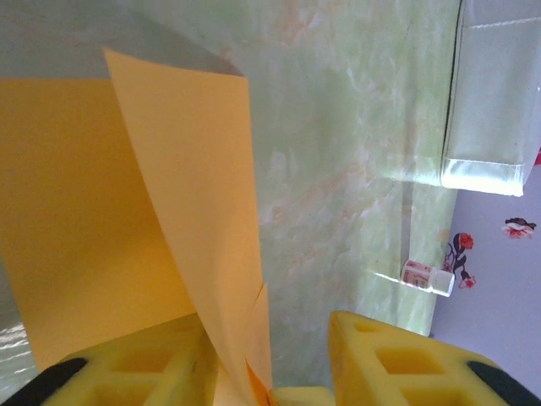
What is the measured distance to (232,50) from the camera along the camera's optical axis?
13.4cm

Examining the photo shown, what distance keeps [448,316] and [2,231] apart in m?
0.706

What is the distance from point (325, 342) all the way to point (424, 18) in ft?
0.964

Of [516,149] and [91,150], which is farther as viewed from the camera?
[516,149]

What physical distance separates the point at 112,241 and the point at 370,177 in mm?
208

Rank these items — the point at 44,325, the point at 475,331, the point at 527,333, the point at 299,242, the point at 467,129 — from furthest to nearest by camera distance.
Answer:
the point at 475,331
the point at 527,333
the point at 467,129
the point at 299,242
the point at 44,325

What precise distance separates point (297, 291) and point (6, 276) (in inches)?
6.00

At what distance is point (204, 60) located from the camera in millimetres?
124

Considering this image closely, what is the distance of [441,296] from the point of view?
0.632 m

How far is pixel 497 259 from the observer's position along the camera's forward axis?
572 mm

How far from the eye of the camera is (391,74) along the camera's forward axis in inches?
10.36

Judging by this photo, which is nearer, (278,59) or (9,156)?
(9,156)

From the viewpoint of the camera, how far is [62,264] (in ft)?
0.320

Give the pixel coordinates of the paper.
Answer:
(169,211)

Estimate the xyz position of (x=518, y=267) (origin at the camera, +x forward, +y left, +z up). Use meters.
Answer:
(0.554, -0.418, -0.109)

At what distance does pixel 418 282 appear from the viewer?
1.213 ft

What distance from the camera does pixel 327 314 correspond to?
9.77 inches

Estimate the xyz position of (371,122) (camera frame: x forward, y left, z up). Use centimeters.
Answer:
(24.8, -7.6, 6.0)
